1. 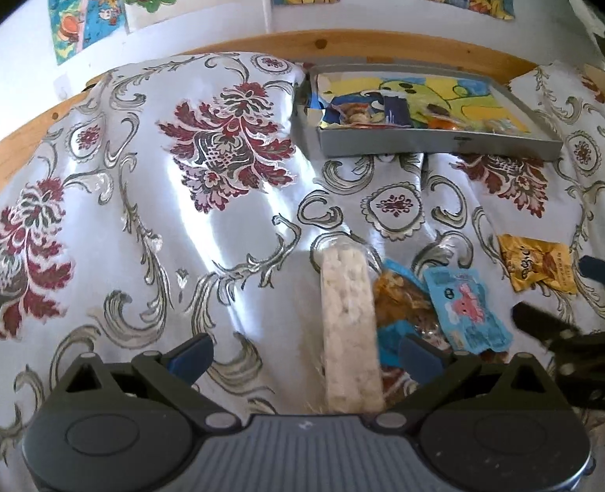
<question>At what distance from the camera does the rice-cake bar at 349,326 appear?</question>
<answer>0.185 m</answer>
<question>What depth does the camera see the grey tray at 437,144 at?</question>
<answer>0.300 m</answer>
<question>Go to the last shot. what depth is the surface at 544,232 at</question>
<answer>0.243 m</answer>
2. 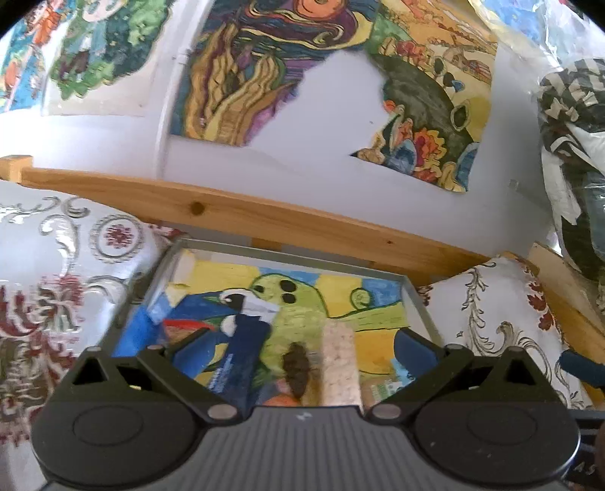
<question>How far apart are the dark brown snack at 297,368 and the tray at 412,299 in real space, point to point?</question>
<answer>0.230 m</answer>
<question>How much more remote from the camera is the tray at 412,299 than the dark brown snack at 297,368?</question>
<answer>0.145 m</answer>
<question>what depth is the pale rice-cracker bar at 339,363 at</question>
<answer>0.256 m</answer>
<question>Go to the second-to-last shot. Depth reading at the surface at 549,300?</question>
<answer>0.204 m</answer>
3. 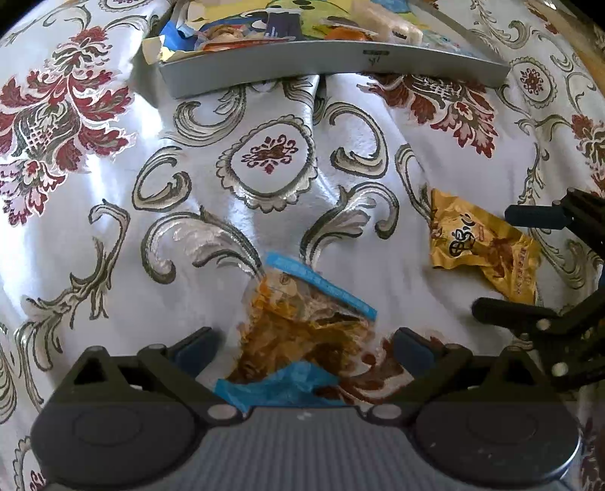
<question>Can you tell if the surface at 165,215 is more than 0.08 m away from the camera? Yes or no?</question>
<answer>yes</answer>
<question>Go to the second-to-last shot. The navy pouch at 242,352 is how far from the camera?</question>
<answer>0.276 m</answer>
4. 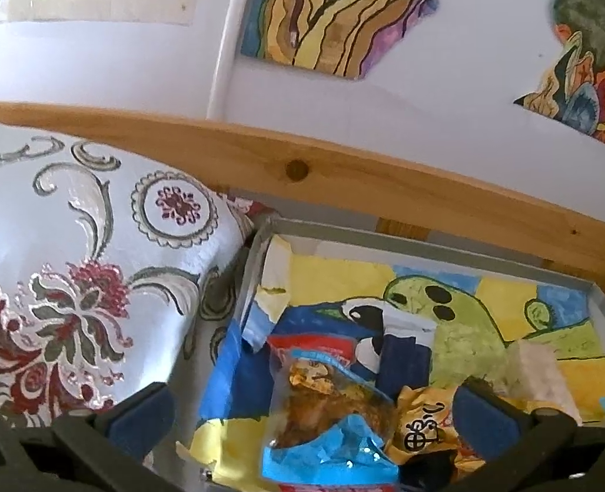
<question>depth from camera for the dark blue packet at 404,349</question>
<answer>0.302 m</answer>
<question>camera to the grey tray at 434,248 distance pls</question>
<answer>0.398 m</answer>
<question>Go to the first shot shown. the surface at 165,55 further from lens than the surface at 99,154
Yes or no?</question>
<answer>yes</answer>
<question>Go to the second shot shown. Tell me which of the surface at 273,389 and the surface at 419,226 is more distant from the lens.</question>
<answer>the surface at 419,226</answer>
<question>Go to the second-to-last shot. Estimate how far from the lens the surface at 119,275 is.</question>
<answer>0.132 m</answer>
